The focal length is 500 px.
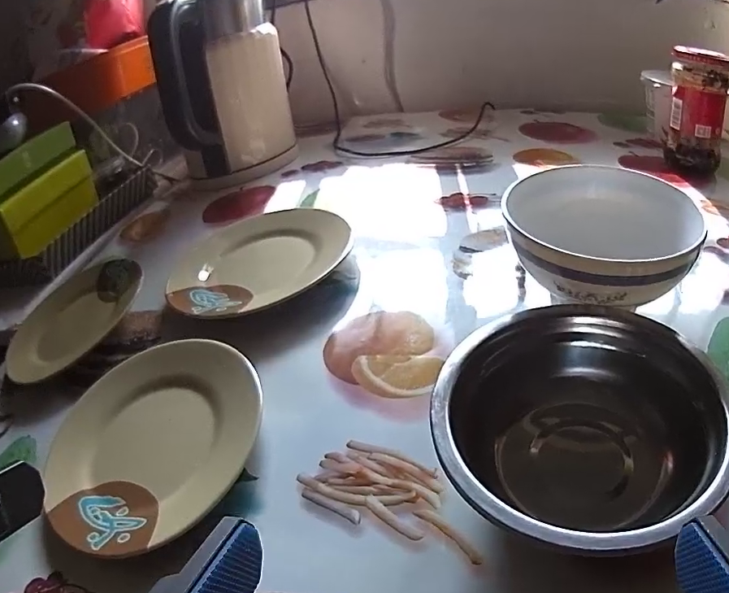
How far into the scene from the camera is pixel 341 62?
0.701 m

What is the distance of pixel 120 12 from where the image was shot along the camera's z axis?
0.602 m

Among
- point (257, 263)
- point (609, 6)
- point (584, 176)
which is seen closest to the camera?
point (584, 176)

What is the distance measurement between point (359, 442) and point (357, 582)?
0.239 feet

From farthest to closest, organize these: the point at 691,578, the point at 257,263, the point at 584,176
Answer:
the point at 257,263
the point at 584,176
the point at 691,578

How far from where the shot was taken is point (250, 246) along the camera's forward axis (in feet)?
1.326

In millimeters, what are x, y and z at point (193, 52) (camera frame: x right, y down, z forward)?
(-194, -266, 475)

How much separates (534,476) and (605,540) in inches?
2.49

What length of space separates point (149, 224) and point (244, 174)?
0.123 m

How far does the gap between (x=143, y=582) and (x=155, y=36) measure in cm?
45.8

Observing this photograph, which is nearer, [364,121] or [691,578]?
[691,578]

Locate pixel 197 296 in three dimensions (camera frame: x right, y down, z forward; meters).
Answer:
(-0.121, -0.003, 0.348)

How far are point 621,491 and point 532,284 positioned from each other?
16.0cm

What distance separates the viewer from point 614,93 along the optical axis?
619mm

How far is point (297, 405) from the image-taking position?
261 mm

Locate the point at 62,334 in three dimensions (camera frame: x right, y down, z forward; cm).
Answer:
(-26.0, 2.1, 37.1)

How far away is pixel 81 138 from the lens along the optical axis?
0.605m

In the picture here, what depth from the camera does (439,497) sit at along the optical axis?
0.199m

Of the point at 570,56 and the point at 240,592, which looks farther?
the point at 570,56

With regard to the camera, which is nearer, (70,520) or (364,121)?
(70,520)

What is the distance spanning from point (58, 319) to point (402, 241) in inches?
12.35

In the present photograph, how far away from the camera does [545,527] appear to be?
0.138m

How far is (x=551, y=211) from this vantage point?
0.896 ft
